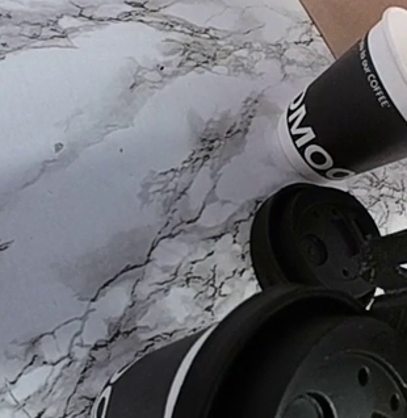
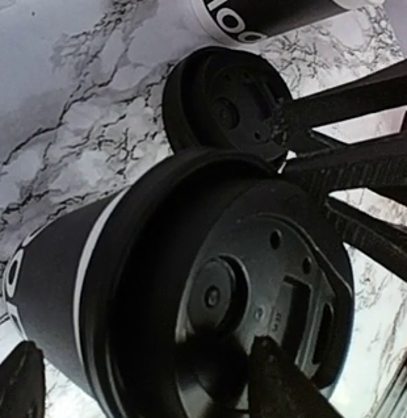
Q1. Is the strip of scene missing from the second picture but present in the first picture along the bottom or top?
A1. top

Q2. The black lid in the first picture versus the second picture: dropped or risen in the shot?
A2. dropped

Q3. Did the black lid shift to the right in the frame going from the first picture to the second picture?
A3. no

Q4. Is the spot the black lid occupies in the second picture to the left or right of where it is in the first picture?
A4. left

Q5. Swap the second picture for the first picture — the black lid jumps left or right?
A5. right

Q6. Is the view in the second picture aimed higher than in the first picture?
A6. no

